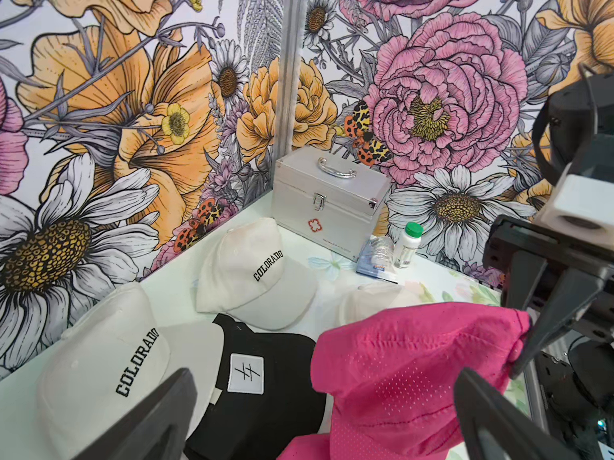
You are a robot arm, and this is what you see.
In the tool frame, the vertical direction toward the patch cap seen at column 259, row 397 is down.
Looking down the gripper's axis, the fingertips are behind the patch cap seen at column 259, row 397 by 166 millimeters.
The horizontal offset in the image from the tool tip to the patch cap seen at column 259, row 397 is 91 millimeters to the left.
